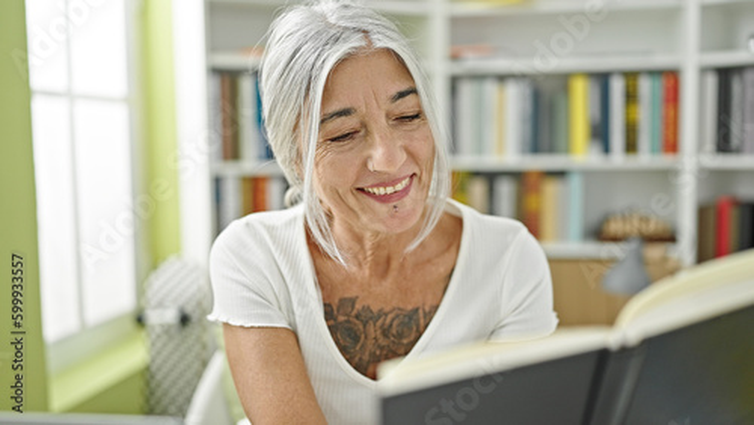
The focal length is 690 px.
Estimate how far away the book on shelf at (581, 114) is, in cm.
142.5
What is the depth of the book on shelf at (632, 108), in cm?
142.1
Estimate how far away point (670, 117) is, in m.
1.421
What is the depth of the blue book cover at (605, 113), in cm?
142.1
